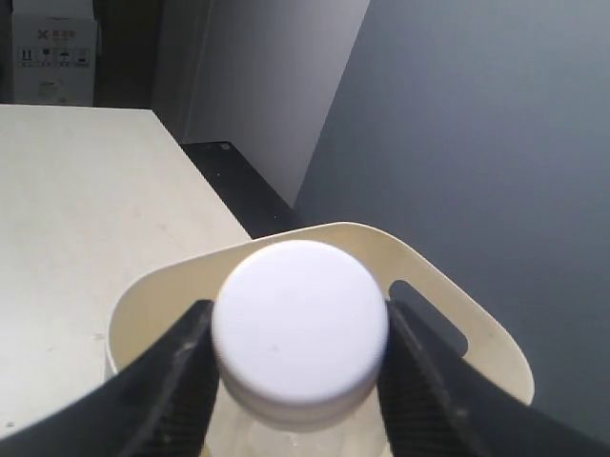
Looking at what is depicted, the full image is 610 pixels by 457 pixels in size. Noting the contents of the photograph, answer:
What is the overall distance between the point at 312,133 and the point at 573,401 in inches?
26.16

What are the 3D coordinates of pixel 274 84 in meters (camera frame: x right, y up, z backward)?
(-0.068, 0.301, -1.134)

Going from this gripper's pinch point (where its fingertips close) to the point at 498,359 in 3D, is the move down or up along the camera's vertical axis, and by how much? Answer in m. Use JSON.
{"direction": "down", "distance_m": 0.072}

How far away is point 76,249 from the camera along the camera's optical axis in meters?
0.461

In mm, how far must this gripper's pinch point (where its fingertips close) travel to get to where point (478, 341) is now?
269

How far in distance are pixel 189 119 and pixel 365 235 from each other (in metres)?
1.338

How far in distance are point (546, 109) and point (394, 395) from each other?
0.593 metres

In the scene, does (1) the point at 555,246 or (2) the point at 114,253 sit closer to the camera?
(2) the point at 114,253

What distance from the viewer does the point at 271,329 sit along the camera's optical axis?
9.6cm

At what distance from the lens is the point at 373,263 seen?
1.328ft

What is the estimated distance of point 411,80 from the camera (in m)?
0.745

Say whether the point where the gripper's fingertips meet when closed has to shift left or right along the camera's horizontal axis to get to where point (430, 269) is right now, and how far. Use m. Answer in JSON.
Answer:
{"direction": "right", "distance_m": 0.101}

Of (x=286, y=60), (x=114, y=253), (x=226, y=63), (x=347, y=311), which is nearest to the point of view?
(x=347, y=311)

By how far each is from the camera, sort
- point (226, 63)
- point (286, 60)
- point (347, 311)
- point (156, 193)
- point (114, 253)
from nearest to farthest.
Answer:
point (347, 311) → point (114, 253) → point (156, 193) → point (286, 60) → point (226, 63)

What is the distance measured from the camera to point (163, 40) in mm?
1709

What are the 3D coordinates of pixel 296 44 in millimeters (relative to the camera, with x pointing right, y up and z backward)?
(-14, 366, -1048)

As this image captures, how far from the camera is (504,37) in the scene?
620 mm

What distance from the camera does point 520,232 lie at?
623 mm

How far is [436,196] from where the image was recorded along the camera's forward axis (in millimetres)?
726

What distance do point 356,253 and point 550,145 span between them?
1.107ft

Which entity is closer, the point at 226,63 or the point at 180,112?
the point at 226,63

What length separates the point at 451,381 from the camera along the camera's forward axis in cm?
7.4

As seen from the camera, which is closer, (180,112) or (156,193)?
(156,193)

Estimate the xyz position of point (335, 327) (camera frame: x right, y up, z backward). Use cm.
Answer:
(0.6, -2.3, -9.2)

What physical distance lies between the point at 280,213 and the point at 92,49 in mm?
892

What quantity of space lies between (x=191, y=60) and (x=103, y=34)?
1.077ft

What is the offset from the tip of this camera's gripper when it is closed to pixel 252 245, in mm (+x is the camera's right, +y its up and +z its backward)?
(-35, 7, -205)
